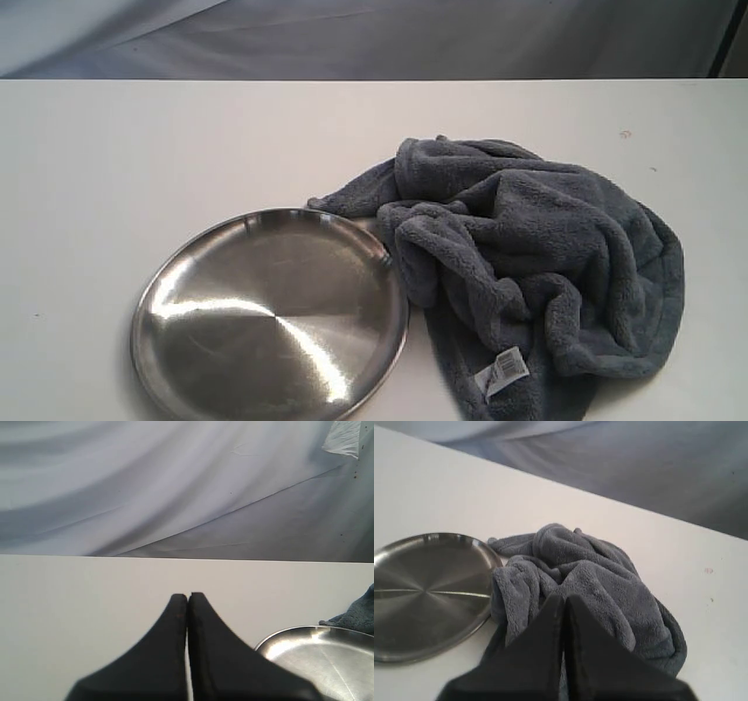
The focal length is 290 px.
Input: How far does the towel located at (590,572) lie from the point of view of this shot in inches? Round it.
Output: 16 inches.
Input: Which one is more distant from the lens: the plate located at (427,590) or the spot at (459,650)?
Output: The plate located at (427,590).
Input: Is the spot at (468,646) further back in the scene than the spot at (666,562)?
Output: No.
Input: Farther one, the spot at (738,455) or the spot at (667,583)?
Output: The spot at (738,455).
Input: From this vantage point, how far off is the spot at (734,473) in inches? Round it.
Output: 42 inches.
Input: From where this photo was taken, how far away is the spot at (509,457) in inches? Round it.
Output: 56 inches.
Input: What's the length of the vector from the spot at (666,562) to the spot at (667,583) in inches? Round it.
Output: 2 inches.
